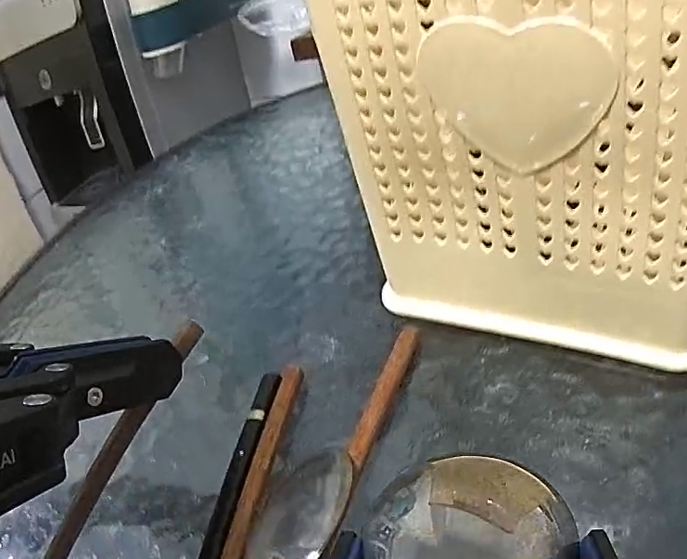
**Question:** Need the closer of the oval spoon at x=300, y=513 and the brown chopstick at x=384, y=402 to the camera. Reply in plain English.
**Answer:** Of the oval spoon at x=300, y=513 and the brown chopstick at x=384, y=402, the lower depth value goes to the oval spoon.

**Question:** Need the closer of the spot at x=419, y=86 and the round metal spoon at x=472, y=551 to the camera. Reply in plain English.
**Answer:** Of the spot at x=419, y=86 and the round metal spoon at x=472, y=551, the lower depth value goes to the round metal spoon at x=472, y=551.

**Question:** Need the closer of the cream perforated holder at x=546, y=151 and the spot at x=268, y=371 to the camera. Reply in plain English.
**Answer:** Of the cream perforated holder at x=546, y=151 and the spot at x=268, y=371, the lower depth value goes to the cream perforated holder at x=546, y=151.

